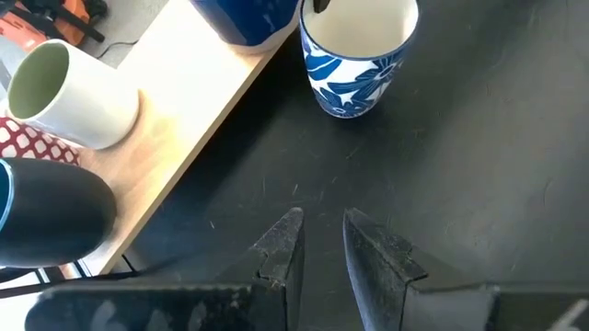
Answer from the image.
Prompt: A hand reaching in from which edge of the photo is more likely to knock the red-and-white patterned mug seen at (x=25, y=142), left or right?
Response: Left.

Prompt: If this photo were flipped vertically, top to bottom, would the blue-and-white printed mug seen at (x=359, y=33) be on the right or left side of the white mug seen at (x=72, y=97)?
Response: Right.

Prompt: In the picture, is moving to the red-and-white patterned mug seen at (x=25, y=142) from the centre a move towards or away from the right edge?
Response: Away from.

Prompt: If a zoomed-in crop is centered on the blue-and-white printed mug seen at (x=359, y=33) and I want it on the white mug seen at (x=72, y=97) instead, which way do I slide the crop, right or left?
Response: Left.

